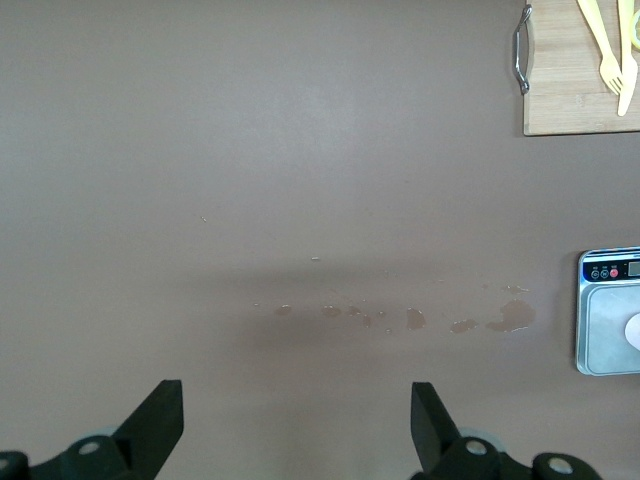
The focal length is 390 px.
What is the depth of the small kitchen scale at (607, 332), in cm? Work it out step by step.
True size ≈ 19.5 cm
Edge pixels: (608, 249), (608, 374)
Size in pixels = 374 − 249 = 125 px
Distance from the camera = focal length × true size ÷ size in pixels = 390 × 19.5 ÷ 125 = 60.8 cm
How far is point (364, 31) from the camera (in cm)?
54.5
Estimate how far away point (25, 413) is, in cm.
62.6
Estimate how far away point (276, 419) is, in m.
0.64
